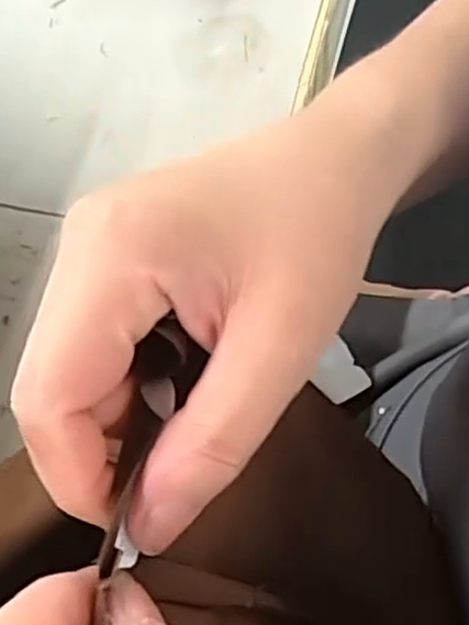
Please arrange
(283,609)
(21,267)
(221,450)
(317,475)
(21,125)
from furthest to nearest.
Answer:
1. (21,125)
2. (21,267)
3. (317,475)
4. (283,609)
5. (221,450)

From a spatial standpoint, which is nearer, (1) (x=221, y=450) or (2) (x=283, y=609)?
(1) (x=221, y=450)

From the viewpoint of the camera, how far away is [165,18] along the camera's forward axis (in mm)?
515

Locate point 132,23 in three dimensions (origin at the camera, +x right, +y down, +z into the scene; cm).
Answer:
(-7.3, -20.6, 51.8)

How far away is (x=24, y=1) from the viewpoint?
534mm

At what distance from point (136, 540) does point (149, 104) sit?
373mm

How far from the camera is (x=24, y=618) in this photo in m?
0.149

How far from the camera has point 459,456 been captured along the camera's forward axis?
10.28 inches

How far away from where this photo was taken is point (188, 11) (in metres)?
0.520

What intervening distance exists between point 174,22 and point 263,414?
410mm

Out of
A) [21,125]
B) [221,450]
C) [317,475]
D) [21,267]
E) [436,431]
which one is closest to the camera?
[221,450]

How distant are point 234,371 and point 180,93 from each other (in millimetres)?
364

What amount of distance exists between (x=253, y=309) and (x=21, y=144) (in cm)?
35.5

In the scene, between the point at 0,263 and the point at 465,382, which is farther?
the point at 0,263

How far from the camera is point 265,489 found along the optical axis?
8.07 inches

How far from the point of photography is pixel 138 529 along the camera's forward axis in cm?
17.6

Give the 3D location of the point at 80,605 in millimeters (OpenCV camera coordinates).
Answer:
(-32, 61, 161)

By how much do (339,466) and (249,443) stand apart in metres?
0.059

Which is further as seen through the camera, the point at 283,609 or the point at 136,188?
the point at 283,609

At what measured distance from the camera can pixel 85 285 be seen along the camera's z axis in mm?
167

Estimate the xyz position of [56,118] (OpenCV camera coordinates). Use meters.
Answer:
(-0.120, -0.131, 0.492)

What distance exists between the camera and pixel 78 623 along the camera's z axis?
0.520 feet
